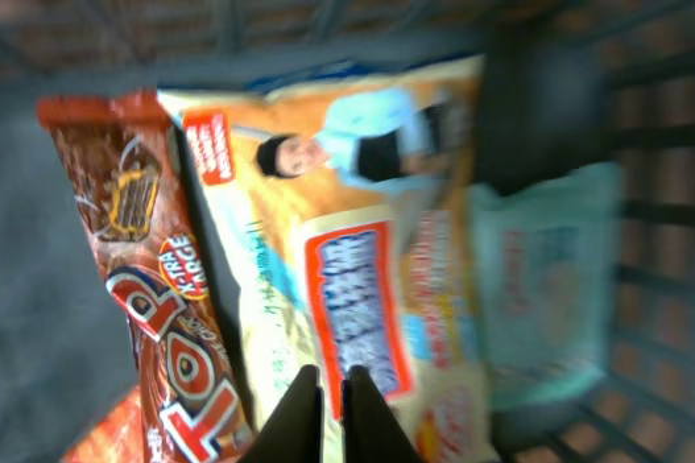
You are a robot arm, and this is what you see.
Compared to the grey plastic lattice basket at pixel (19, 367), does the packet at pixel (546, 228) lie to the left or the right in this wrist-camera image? right
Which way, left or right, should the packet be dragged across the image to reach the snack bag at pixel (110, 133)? left
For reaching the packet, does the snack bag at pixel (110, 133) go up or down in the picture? down
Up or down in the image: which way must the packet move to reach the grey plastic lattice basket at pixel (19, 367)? down
